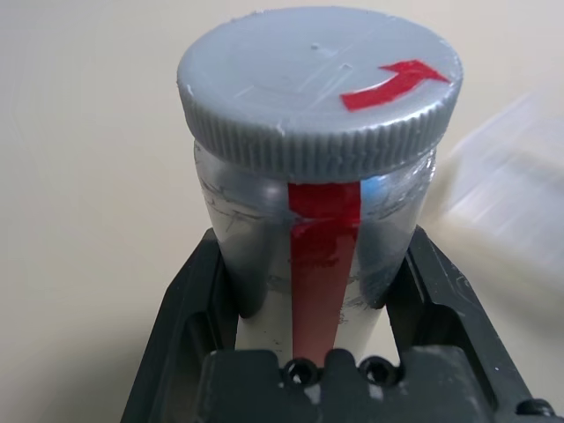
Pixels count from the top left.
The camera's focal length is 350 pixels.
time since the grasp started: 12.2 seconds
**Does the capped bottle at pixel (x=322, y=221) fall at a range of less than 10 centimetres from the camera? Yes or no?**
Yes

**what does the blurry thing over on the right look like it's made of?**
clear or frosted plastic

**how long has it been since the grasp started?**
12.2 seconds

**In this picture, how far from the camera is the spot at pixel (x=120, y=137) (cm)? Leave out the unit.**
27.3

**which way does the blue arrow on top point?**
the arrow is actually red, not blue, and it points toward the right.

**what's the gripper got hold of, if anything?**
it's holding a silvery container with a ridged grey lid and a red stripe down its side.

